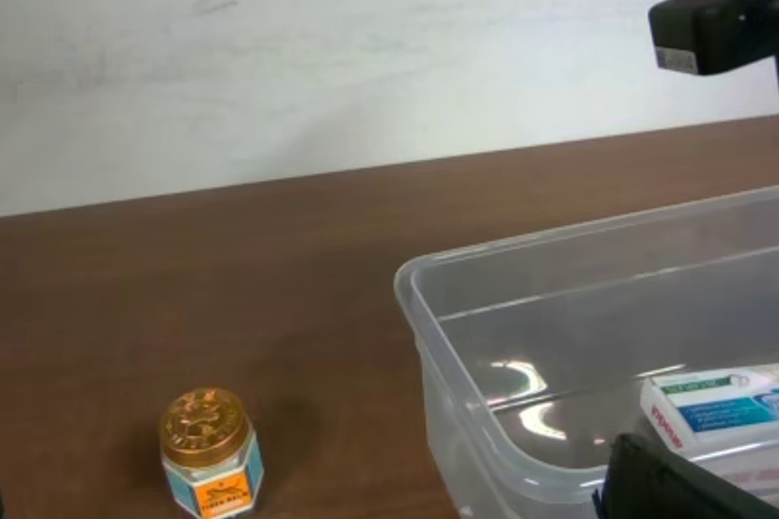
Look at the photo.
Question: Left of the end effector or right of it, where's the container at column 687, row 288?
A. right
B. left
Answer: A

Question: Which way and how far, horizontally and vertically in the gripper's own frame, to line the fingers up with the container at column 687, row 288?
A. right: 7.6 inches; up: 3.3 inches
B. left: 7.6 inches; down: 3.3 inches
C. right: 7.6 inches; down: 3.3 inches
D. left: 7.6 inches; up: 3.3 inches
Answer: C

